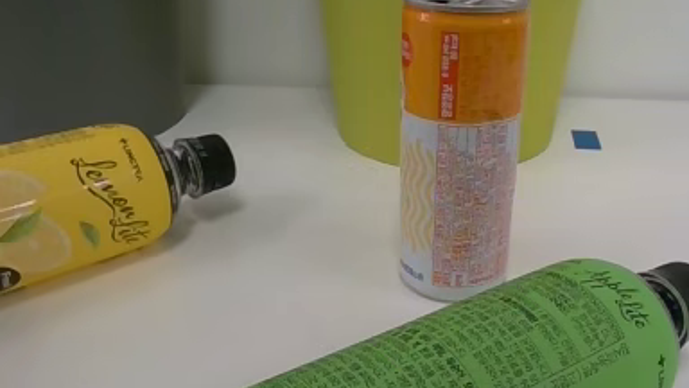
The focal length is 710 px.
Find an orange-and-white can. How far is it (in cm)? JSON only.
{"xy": [465, 63], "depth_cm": 26.9}
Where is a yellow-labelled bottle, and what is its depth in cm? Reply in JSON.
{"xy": [76, 198], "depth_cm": 31.4}
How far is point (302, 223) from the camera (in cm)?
39.3
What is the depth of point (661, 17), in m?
0.57
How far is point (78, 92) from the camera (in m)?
0.45
